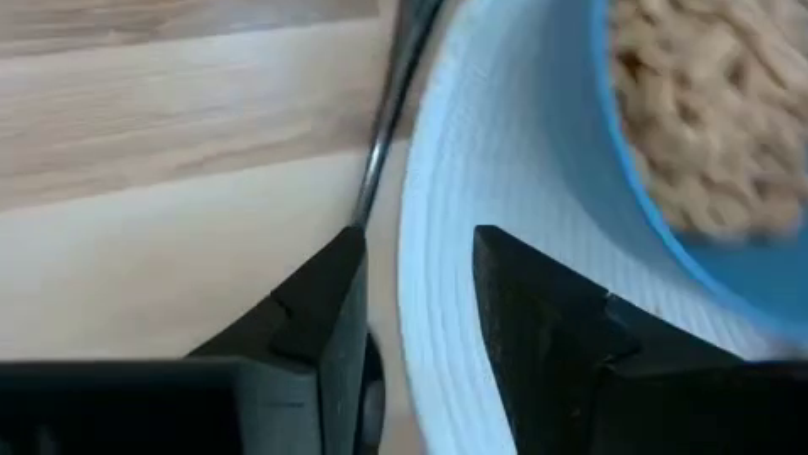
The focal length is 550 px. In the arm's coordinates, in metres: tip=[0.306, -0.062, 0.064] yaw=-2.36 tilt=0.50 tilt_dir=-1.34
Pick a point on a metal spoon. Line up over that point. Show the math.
Metal spoon: at (399, 66)
Spot straight below the gripper: (342, 230)
Gap right in the image ≈ 0.022 m
Gap up in the image ≈ 0.056 m
Image right, in the arm's axes = (cos(yaw), sin(yaw)) = (cos(-2.36), sin(-2.36)) = (-0.710, -0.704)
Image up, in the arm's axes = (-sin(yaw), cos(yaw)) = (0.704, -0.710)
Move = gap right × image right + gap up × image up = 0.022 × (-0.710, -0.704) + 0.056 × (0.704, -0.710) = (0.024, -0.055) m
Target = tip + move = (0.306, -0.062) + (0.024, -0.055) = (0.330, -0.117) m
Distance to move = √(0.024² + (-0.055)²) = 0.060 m
Lined up before moving (within 0.02 m)? 0.060 ≥ 0.02, so no
